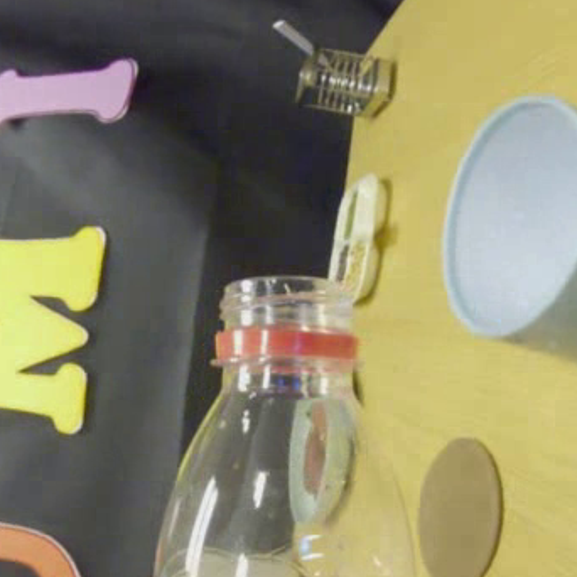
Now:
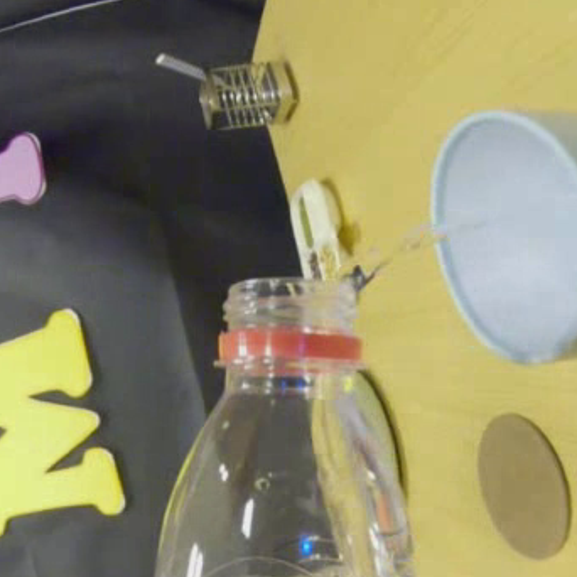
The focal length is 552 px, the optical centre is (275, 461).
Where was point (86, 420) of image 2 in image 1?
[75, 335]
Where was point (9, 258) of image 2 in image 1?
[65, 166]
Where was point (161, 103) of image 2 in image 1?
[263, 68]
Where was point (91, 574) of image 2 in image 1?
[26, 486]
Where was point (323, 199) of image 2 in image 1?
[375, 196]
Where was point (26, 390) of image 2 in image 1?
[30, 290]
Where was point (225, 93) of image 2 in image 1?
[325, 74]
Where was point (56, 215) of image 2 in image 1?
[125, 140]
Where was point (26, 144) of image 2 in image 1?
[125, 69]
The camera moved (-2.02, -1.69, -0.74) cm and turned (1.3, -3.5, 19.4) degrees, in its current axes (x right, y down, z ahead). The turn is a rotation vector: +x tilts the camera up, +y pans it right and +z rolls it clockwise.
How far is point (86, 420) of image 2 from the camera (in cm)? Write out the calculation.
Match in image 1: (75, 335)
Lens distortion: too large to triangulate
Estimated depth ~ 79.0 cm
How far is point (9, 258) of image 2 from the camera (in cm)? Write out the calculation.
Match in image 1: (65, 166)
Lens distortion: too large to triangulate
Estimated depth ~ 73.6 cm
